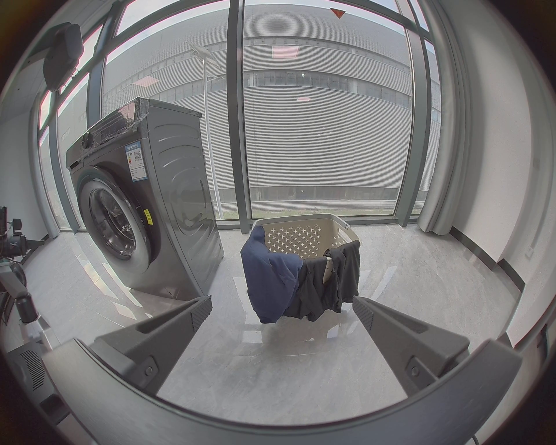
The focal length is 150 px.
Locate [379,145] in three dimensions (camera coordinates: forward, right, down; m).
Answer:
(1.017, 0.835, -0.633)

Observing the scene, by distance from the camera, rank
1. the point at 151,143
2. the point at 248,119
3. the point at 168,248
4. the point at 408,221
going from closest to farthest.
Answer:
1. the point at 151,143
2. the point at 168,248
3. the point at 248,119
4. the point at 408,221

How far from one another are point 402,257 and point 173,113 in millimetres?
1456

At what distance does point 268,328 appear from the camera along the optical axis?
54.1 cm

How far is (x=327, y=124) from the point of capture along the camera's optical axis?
0.95 meters

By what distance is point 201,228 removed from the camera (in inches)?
25.56

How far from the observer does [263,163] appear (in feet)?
3.54

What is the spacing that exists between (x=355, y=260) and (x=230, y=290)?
604mm

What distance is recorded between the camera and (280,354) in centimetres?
44.6

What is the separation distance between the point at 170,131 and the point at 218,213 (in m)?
0.90

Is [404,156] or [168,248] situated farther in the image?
[404,156]

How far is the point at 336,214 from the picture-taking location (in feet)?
4.30

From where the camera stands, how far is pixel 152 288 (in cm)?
58.4

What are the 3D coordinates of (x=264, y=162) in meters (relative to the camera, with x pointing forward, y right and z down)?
(1.079, -0.101, -0.445)

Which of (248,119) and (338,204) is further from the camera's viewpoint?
(338,204)

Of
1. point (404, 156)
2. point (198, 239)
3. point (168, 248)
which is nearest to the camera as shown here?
point (168, 248)

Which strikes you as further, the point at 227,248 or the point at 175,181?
the point at 227,248

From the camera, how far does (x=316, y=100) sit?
0.87 meters

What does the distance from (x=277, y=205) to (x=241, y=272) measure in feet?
2.08

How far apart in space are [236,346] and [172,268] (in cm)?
39.0

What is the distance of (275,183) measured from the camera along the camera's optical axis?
1.16 meters

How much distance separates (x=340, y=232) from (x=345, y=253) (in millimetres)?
191

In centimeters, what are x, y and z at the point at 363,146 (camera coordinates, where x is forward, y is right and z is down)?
(102.6, 67.7, -60.4)
